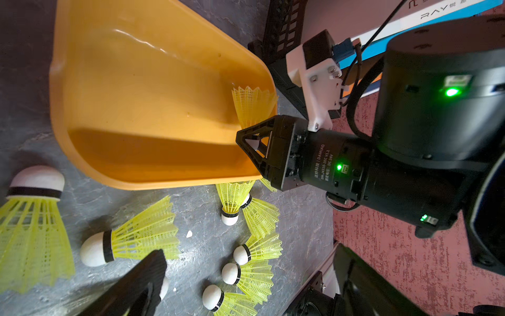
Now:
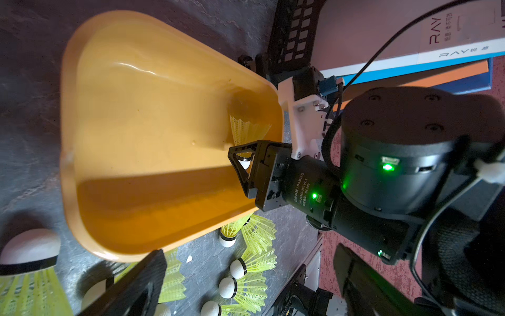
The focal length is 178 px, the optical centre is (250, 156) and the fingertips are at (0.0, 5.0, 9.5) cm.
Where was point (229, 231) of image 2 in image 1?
[230, 206]
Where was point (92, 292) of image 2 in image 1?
[89, 241]
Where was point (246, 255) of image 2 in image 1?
[250, 242]
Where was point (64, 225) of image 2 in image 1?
[69, 172]
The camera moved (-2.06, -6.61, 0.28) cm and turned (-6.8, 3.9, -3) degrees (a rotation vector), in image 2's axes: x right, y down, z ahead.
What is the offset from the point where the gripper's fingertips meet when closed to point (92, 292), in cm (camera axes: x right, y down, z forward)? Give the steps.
Match in image 1: (89, 241)
Lens distortion: small
With the camera's turn undone = (89, 241) rotated by (6.8, -3.9, 3) degrees = (70, 212)
Shift in y = 212 - 292 = -80 px
Pixels from centre = 212 - 156 = 56 px
Depth = (focal length · move down - pixels from centre · move ahead) / shift = (178 · (-6.61) - 56 · 0.28) / (-80) = (-1176.58 - 15.68) / (-80) = -1192.26 / (-80) = 14.9 cm
Right of the camera ≈ -13.3 cm
Down from the camera ≈ 10.6 cm
Offset = (right, down, depth) - fingertips = (-13.3, 10.6, 14.9) - (0.0, 5.0, 9.5) = (-13.3, 5.6, 5.4) cm
Between the fingers? no
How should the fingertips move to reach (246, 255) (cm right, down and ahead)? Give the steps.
Match in image 1: (250, 242)
Lens distortion: small
With the camera's turn undone = (250, 242) rotated by (6.8, -3.9, 3) degrees = (234, 217)
Shift in y = 217 - 255 = -38 px
Pixels from centre = 217 - 156 = 61 px
Depth = (focal length · move down - pixels from centre · move ahead) / shift = (178 · (-6.61) - 61 · 0.28) / (-38) = (-1176.58 - 17.08) / (-38) = -1193.66 / (-38) = 31.4 cm
Right of the camera ≈ -0.7 cm
Down from the camera ≈ 16.4 cm
Offset = (right, down, depth) - fingertips = (-0.7, 16.4, 31.4) - (0.0, 5.0, 9.5) = (-0.7, 11.4, 21.9) cm
Between the fingers? no
